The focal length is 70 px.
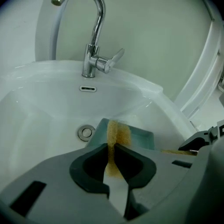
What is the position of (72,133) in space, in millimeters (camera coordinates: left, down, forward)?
(134, 77, 200)

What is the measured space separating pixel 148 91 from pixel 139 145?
1.054 ft

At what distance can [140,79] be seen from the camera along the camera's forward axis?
331 mm

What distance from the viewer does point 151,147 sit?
187 millimetres

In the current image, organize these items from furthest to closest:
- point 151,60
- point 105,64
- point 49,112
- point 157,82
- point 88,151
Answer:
point 157,82 → point 151,60 → point 49,112 → point 105,64 → point 88,151

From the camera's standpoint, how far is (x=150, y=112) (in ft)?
0.966

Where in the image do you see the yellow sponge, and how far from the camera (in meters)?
(117, 133), 0.113 meters

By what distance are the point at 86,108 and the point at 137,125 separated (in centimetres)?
24.3

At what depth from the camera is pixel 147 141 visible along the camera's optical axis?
221mm

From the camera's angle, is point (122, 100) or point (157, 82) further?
point (157, 82)

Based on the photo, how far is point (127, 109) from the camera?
30.6 centimetres

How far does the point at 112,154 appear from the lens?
9.6 centimetres

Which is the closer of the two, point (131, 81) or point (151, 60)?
point (131, 81)

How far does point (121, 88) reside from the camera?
0.240 m

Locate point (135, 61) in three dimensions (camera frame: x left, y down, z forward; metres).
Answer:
(-0.172, -0.358, 0.387)

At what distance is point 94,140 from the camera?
0.190m

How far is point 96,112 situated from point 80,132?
0.323 ft

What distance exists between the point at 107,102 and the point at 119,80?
0.118m
